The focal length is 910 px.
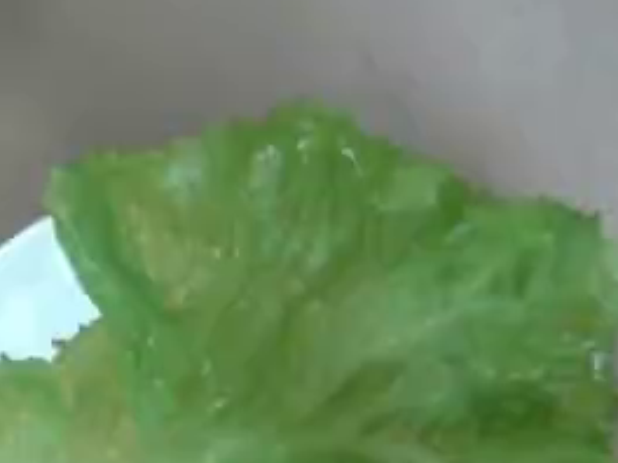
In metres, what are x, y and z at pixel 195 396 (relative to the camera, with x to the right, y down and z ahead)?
(-0.018, 0.027, 0.149)

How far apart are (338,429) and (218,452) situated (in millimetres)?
20

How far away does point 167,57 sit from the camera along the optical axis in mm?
301

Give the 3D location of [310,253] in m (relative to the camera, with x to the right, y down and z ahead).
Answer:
(0.001, 0.004, 0.153)

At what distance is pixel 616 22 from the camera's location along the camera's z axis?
0.904ft

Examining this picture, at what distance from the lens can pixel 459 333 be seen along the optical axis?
0.147 m

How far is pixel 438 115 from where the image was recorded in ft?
0.943

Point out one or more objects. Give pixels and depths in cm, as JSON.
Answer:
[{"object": "lettuce leaf", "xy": [242, 377], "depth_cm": 14.8}, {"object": "plate", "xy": [5, 305], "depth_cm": 30.2}]

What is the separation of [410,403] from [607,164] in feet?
0.535

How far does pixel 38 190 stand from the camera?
312 millimetres

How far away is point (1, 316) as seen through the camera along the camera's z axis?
0.993ft

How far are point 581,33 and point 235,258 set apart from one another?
16.9 centimetres

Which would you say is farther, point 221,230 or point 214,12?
point 214,12

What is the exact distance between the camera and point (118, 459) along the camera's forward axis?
0.151 meters

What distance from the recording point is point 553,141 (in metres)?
0.282

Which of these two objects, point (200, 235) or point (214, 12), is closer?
point (200, 235)
